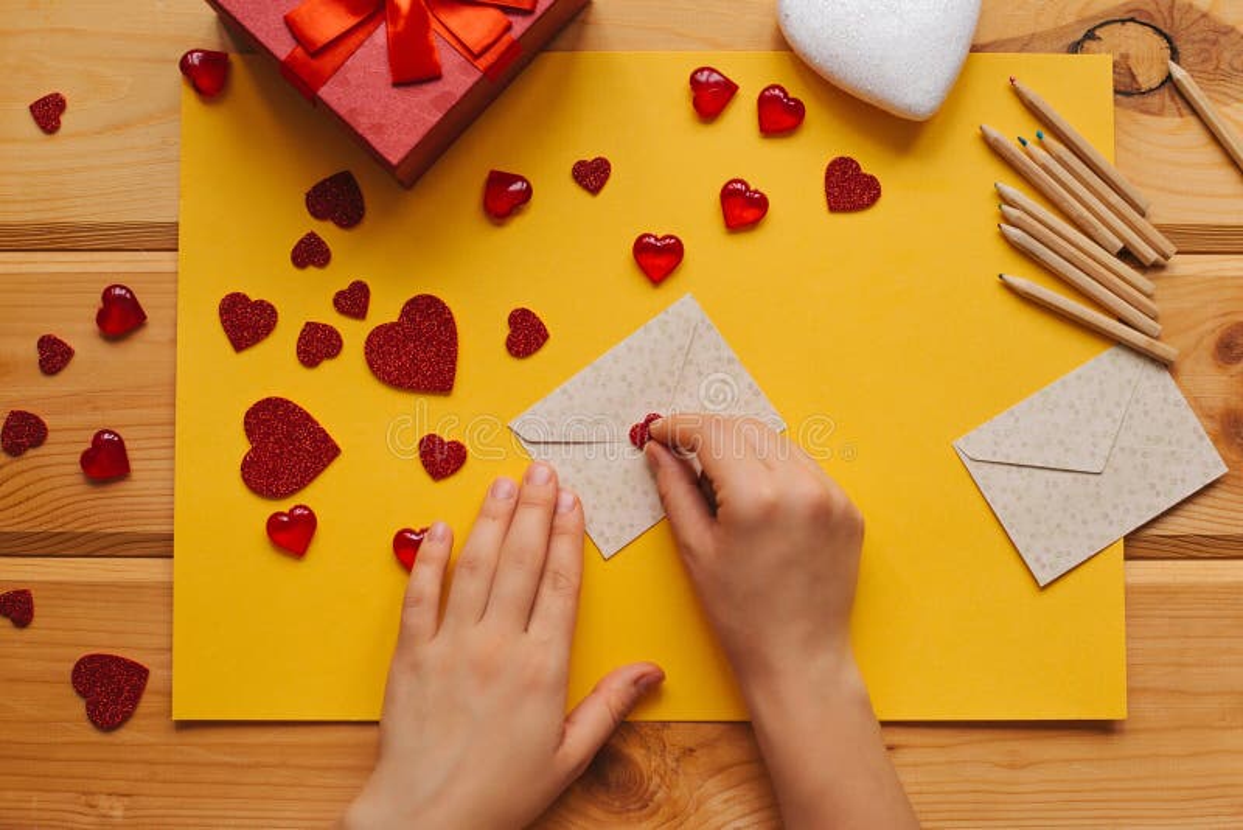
Q: How long is the wooden pencil near (1089, 319) physically? Write numbers in words.
A: nine centimetres
Q: Please work out how wide the yellow paper sheet near (779, 302) is. Write numbers in words.
A: forty centimetres
Q: Tell me if the large red glitter heart near (283, 448) is wider than 2 centimetres.
A: yes
Q: Can the hand, opened 4 centimetres, get around the beige patterned envelope near (1088, 459)?
A: no
